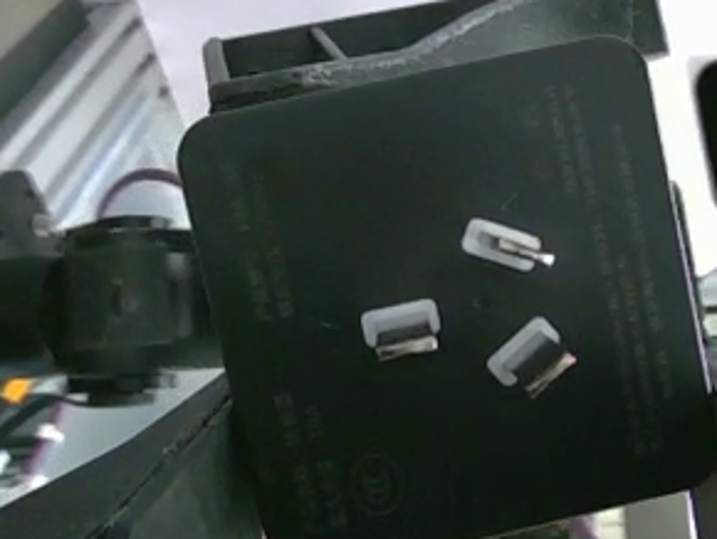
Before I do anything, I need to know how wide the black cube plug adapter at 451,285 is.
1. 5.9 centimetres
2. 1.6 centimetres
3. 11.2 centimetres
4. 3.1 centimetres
1.
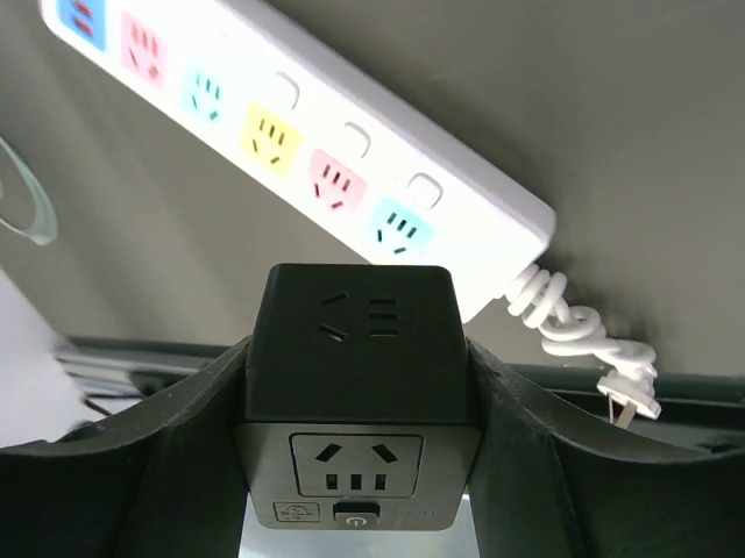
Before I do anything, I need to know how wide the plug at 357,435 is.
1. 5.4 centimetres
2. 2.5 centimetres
1.
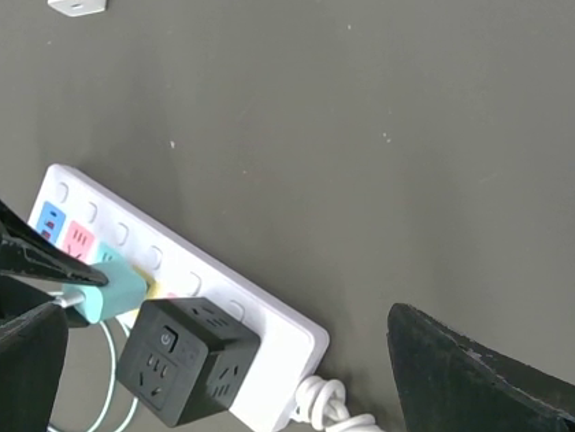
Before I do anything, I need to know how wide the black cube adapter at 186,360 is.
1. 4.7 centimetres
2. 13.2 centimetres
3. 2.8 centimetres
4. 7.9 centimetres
4.
